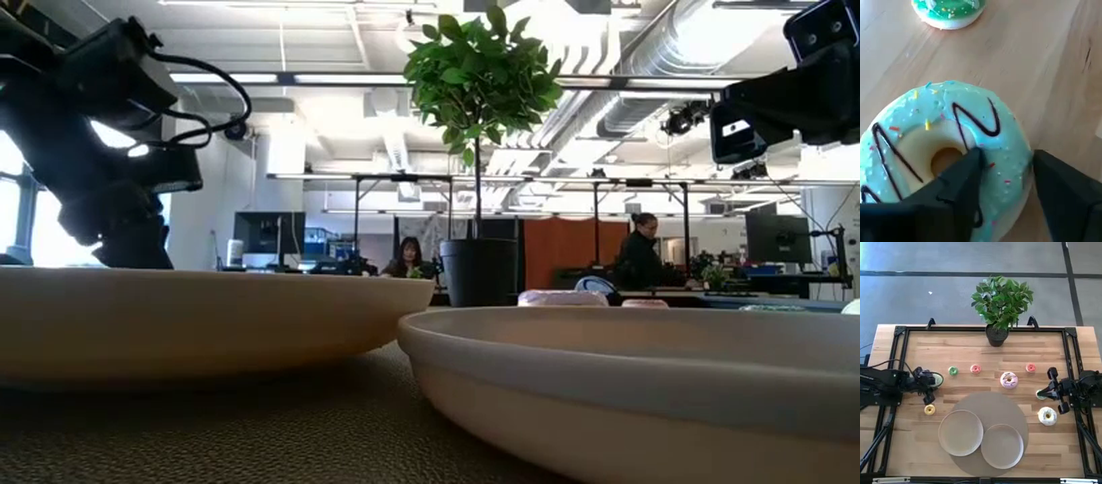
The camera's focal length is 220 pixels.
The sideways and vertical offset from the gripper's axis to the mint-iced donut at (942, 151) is 3.5 centimeters to the left and 0.4 centimeters up.
